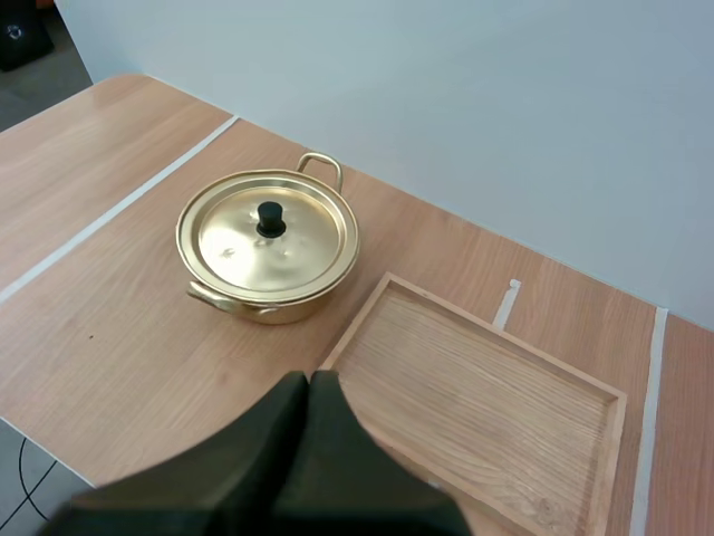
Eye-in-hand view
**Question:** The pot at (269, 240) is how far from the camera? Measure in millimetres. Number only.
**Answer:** 402

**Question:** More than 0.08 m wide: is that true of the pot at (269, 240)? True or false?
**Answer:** true

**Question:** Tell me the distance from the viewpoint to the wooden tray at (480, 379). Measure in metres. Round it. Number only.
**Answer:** 0.42

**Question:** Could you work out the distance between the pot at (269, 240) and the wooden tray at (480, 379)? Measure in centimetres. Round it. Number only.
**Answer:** 24

